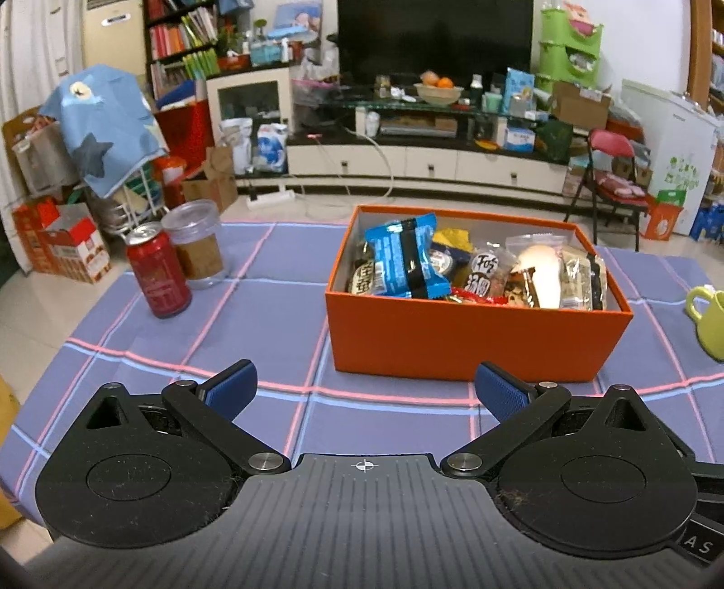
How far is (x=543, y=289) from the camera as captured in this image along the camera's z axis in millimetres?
299

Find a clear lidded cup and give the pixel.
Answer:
[195,247]

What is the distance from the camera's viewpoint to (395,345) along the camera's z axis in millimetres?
294

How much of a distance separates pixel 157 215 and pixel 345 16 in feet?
4.439

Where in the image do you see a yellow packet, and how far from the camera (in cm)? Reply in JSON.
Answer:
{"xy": [450, 238], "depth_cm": 36.4}

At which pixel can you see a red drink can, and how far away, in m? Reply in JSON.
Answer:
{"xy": [159, 272], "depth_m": 0.357}

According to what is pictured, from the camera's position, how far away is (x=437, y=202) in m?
1.556

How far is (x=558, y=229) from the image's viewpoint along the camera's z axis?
0.376 meters

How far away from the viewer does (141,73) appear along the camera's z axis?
59.58 inches

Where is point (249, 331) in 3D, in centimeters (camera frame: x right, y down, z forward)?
(-14.1, 5.5, 37.7)

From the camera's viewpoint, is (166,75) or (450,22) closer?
(450,22)

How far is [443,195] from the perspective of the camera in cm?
160.0

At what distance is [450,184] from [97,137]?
156.0cm

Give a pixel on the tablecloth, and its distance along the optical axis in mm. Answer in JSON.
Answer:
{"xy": [281, 317], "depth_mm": 396}

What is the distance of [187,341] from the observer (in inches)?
14.17

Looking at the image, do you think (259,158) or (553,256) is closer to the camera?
(553,256)

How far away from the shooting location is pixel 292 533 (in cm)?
4.3

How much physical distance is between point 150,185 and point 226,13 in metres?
1.161

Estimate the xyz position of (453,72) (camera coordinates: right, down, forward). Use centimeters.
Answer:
(42.5, -107.5, 144.1)

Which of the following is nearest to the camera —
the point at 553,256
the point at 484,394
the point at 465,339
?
the point at 484,394

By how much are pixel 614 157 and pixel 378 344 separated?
1.724m

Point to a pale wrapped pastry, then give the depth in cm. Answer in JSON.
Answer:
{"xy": [548, 277], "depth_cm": 30.6}
